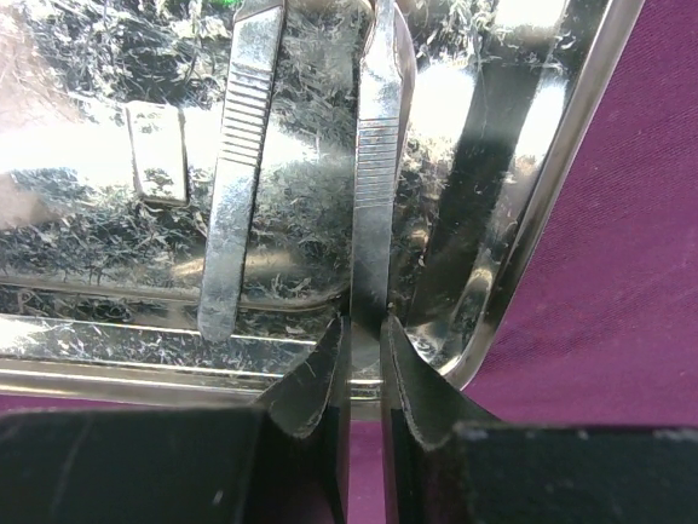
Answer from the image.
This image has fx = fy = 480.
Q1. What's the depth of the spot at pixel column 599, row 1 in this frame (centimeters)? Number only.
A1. 9.3

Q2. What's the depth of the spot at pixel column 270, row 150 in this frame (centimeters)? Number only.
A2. 11.4

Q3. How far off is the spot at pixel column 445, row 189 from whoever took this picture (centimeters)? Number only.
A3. 11.8

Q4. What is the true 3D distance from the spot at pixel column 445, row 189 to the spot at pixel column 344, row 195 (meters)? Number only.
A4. 0.025

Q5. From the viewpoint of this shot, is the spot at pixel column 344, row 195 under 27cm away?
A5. yep

